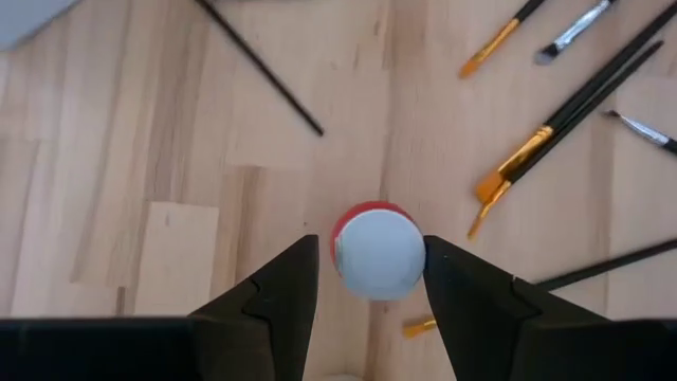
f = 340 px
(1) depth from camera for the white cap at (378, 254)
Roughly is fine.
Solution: 4 in
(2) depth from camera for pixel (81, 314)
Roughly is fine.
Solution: 8 in
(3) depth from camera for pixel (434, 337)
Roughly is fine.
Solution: 8 in
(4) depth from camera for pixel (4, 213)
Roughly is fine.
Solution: 8 in
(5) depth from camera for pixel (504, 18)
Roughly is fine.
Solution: 8 in
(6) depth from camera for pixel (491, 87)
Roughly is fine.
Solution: 8 in
